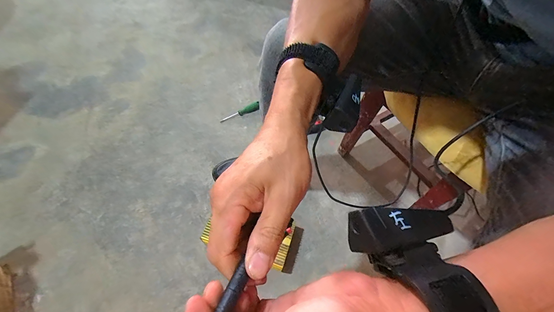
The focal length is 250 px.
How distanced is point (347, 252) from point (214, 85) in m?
0.726

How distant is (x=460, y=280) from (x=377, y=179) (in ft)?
2.244

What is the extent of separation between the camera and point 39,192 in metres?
0.716

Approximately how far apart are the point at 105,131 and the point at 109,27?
1.527ft

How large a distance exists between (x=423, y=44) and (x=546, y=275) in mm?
334

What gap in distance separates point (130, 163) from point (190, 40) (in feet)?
1.832

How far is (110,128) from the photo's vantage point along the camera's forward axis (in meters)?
0.829

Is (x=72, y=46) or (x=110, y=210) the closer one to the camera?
(x=110, y=210)

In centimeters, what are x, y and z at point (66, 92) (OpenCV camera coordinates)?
(-73.0, -22.0, 87.4)

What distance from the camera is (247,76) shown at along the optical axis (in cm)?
99.8

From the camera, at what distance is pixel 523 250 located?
0.162 meters

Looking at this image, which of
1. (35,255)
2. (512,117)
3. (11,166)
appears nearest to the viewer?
(512,117)

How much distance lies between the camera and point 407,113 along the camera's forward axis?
0.492 m

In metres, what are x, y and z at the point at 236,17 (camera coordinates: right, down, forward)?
(-0.177, -0.606, 1.107)

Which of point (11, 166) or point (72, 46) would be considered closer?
point (11, 166)

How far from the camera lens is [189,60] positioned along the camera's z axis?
99.8 centimetres

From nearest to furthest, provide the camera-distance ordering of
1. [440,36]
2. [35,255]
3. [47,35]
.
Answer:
[440,36] < [35,255] < [47,35]

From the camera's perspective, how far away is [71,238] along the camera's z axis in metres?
0.666

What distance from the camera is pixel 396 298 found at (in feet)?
0.497

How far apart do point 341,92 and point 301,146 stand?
3.85 inches

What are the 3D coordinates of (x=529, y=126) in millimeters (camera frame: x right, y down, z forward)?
(315, -37, 316)

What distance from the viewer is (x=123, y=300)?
1.982 ft
